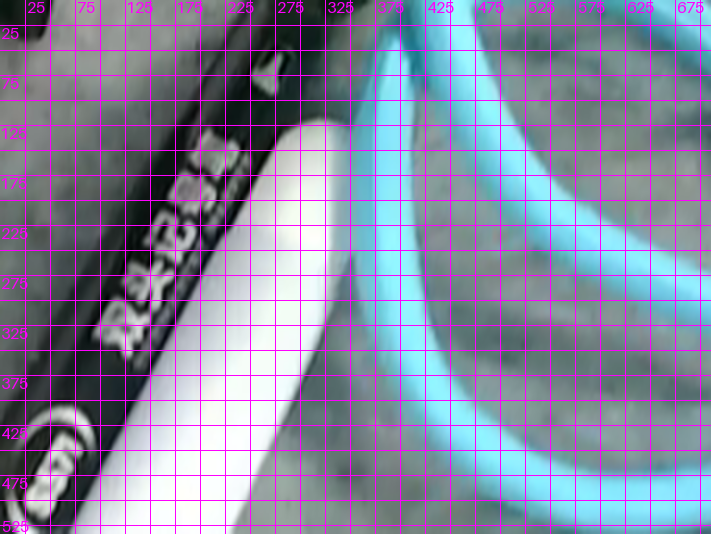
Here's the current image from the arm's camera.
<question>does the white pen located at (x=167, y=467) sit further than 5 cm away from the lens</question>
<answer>Yes.</answer>
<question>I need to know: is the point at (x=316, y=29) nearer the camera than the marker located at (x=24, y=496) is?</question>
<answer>No.</answer>
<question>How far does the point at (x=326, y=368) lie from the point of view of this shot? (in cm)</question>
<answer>12.3</answer>
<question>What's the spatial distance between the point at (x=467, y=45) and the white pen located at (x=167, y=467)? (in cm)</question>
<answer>5.3</answer>
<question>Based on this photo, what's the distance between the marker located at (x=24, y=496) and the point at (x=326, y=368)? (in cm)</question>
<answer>3.4</answer>
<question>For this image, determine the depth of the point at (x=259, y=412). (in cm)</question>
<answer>11.1</answer>
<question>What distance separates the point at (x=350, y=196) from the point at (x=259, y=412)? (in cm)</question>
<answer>2.4</answer>
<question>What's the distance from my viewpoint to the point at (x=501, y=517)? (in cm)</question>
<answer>12.1</answer>
